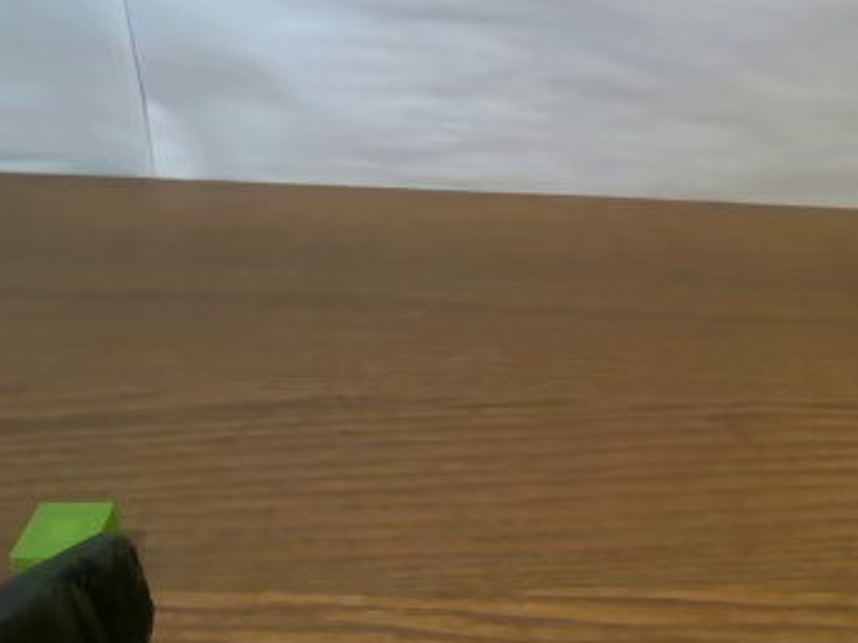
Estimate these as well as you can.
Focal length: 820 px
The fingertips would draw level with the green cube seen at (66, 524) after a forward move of 12.4 centimetres.
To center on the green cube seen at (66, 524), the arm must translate left.
